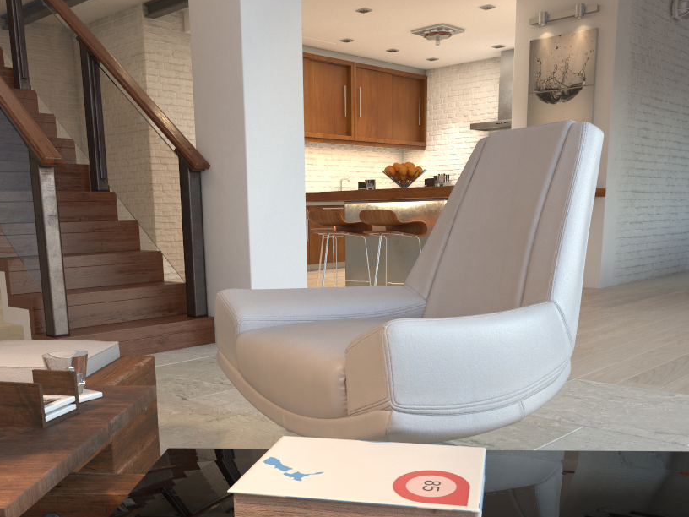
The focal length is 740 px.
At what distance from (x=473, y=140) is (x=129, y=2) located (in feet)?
16.8

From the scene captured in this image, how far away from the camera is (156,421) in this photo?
6.93ft

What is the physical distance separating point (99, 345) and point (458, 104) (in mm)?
9926

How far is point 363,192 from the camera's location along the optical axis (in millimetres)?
5774

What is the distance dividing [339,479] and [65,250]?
390 cm

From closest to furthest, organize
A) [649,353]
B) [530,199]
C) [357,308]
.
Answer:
1. [530,199]
2. [357,308]
3. [649,353]

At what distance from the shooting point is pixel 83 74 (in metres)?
4.99

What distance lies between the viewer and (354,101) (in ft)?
34.4

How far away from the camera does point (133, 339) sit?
3969mm

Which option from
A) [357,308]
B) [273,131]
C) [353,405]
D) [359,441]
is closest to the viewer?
[359,441]

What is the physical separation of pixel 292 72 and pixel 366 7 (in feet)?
13.5

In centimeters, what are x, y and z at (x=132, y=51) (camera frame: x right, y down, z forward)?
(-241, -231, 872)

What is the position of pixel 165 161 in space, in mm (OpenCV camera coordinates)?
(-1069, -568, 4500)

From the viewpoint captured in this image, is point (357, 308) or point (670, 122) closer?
point (357, 308)

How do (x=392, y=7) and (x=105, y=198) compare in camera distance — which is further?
(x=392, y=7)

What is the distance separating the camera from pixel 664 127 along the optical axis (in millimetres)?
8012

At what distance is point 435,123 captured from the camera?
1163 centimetres

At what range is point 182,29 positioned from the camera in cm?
893

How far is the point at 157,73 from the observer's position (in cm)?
868

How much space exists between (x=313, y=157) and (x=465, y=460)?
9700 mm

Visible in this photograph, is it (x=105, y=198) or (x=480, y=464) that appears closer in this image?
(x=480, y=464)

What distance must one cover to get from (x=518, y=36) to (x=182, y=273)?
4.69 m

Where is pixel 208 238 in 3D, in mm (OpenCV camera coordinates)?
(-802, -113, 4371)
